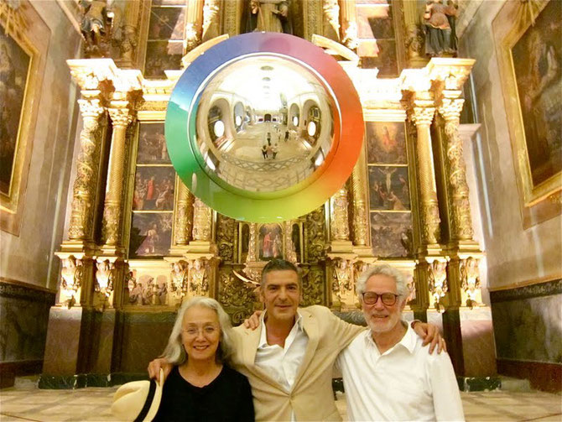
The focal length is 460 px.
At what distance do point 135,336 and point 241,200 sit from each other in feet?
22.9

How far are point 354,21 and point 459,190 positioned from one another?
4149 mm

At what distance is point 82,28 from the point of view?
8773mm

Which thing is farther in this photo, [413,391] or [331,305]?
[331,305]

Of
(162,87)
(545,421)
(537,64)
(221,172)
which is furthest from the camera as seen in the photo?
(162,87)

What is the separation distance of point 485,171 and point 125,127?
739 centimetres

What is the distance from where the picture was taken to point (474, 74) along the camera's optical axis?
1016cm

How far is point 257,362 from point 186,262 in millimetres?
5764

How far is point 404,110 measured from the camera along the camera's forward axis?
30.0 ft

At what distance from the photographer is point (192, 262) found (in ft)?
25.9

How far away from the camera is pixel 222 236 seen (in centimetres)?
880

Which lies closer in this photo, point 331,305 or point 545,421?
point 545,421

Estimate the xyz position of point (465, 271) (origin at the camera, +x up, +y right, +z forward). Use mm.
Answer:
(-1014, 3107, 7664)

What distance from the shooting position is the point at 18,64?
8141mm

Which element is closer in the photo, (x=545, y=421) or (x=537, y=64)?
(x=545, y=421)

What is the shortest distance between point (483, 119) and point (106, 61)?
768 centimetres

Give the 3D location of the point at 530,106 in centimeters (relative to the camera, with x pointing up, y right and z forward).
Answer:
(180, 428, 782)

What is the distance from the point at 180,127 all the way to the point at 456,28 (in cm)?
1101

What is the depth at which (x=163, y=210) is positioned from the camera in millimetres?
8758

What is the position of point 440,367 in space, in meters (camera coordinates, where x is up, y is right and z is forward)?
(-0.72, 0.73, 2.09)

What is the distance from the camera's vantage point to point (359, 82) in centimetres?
871

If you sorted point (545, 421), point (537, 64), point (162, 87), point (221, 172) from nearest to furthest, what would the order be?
point (221, 172)
point (545, 421)
point (537, 64)
point (162, 87)

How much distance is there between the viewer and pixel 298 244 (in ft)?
28.3
